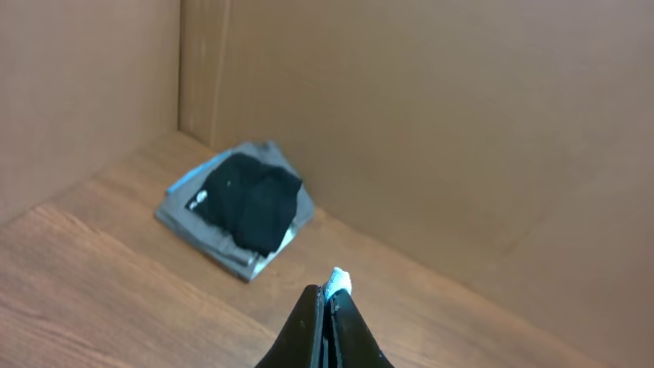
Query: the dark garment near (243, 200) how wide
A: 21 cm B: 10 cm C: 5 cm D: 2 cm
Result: A
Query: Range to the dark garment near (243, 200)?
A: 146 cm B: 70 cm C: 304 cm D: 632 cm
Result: B
